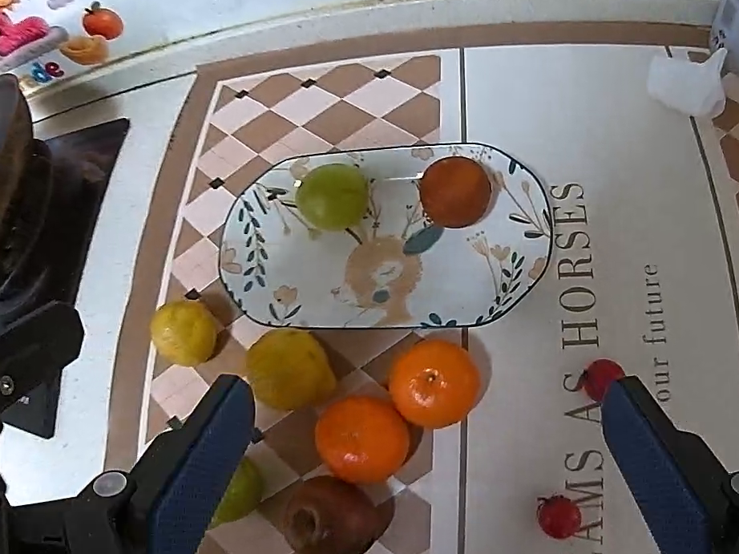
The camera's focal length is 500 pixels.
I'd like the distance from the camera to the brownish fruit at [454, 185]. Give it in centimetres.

36.5 centimetres from the camera.

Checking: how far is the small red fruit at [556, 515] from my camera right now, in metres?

Estimated at 0.291 metres.

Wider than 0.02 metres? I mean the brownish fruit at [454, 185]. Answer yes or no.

yes

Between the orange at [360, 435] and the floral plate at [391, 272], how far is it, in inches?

Approximately 5.4 inches.

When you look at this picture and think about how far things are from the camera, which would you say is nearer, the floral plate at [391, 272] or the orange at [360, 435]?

It looks like the orange is nearer.

